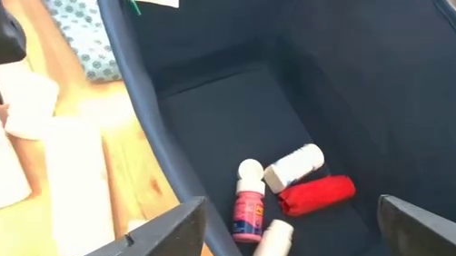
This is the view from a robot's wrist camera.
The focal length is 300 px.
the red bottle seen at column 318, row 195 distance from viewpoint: 16 inches.
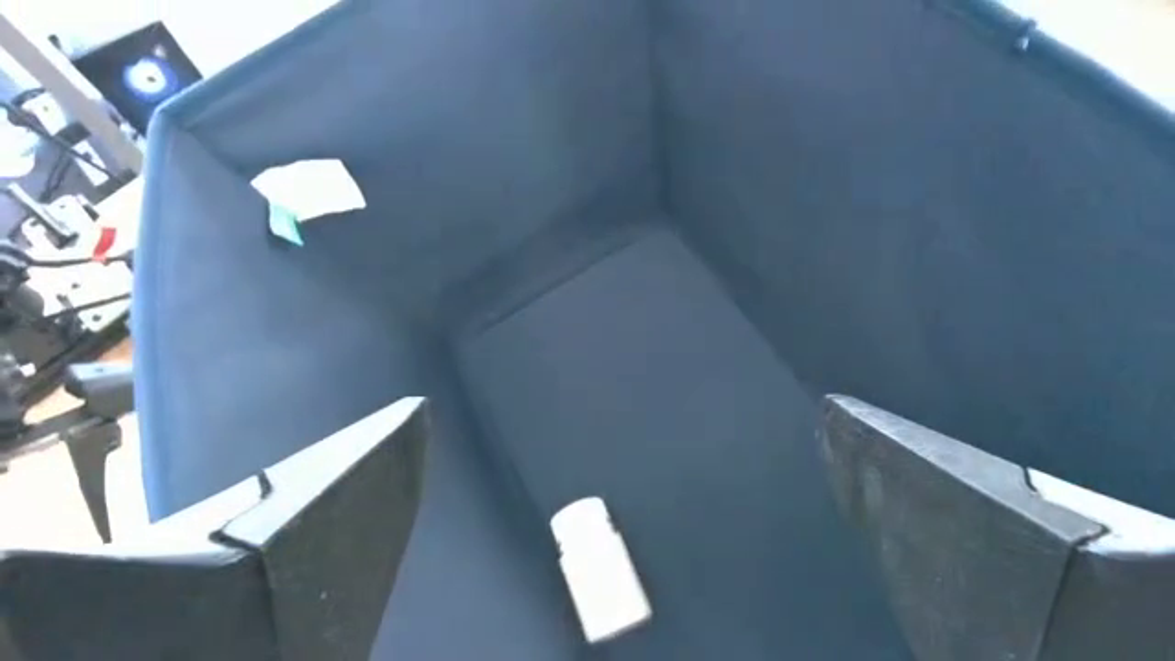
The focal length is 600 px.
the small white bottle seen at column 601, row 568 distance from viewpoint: 14 inches.
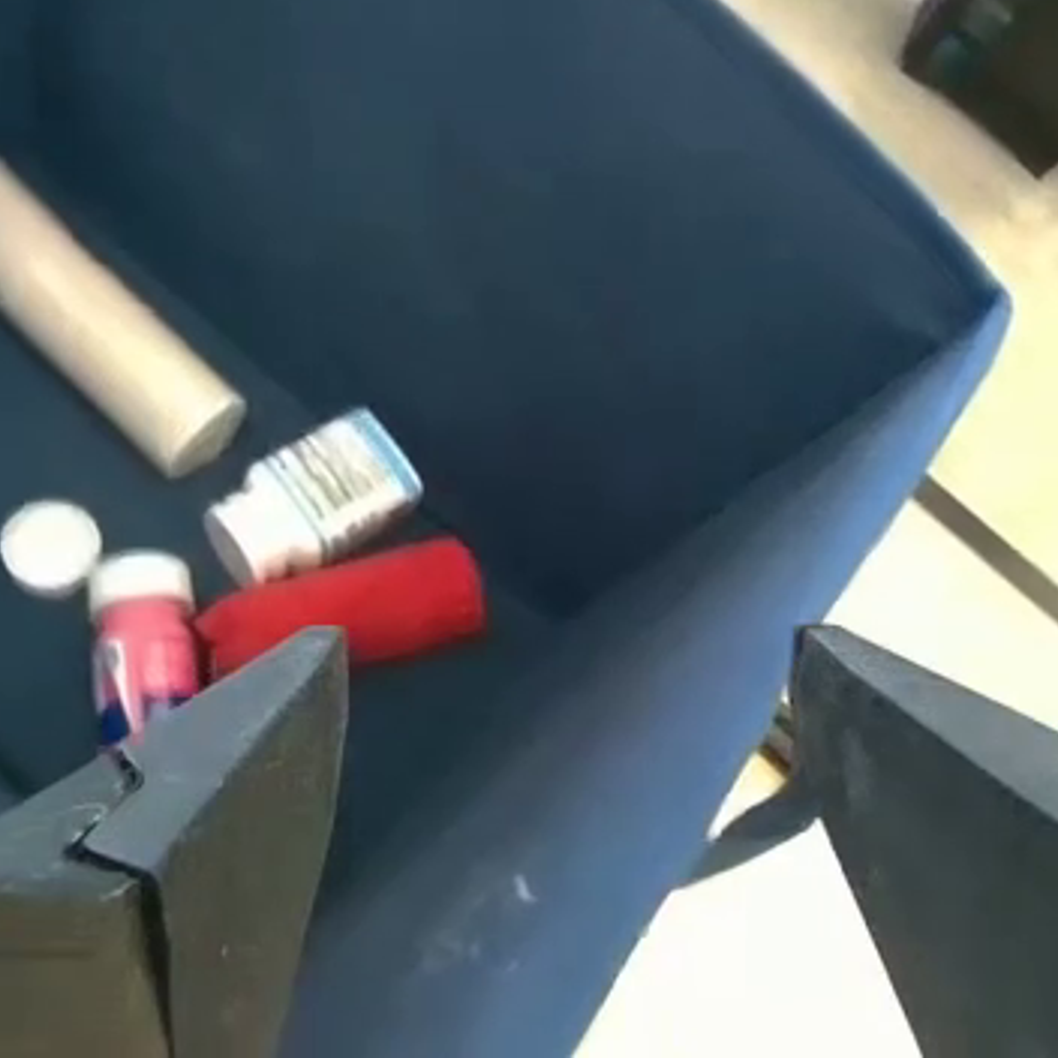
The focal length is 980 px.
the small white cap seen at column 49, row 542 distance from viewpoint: 15 inches.
